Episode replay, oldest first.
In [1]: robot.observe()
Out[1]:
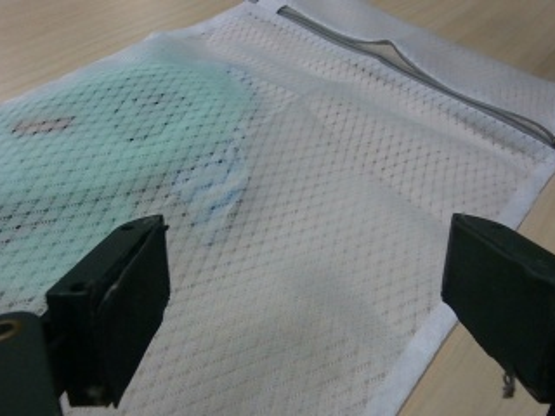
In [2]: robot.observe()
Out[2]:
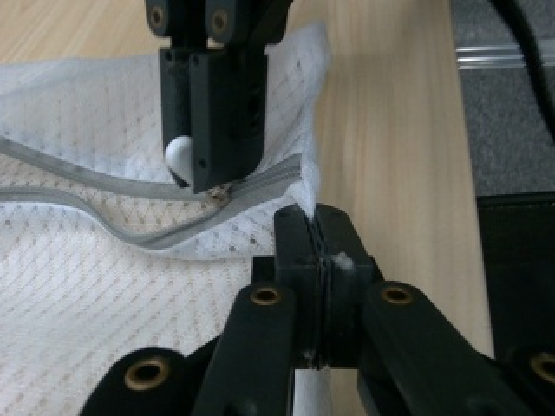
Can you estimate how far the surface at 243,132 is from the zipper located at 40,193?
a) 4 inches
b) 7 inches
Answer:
a
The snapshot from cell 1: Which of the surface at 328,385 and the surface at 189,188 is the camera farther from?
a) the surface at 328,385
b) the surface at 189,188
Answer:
b
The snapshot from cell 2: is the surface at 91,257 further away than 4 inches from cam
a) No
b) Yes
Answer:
b
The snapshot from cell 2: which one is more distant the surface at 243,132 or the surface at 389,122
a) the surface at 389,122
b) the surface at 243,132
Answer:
a
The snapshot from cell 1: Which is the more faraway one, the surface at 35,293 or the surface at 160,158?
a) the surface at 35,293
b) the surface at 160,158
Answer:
b
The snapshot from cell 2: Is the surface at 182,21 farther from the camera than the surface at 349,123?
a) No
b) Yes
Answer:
a
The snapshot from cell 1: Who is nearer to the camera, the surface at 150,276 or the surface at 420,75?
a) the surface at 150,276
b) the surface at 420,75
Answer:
a
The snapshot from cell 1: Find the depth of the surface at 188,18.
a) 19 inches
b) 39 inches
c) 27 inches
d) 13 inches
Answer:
d
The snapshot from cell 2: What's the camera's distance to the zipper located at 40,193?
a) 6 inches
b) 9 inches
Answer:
a
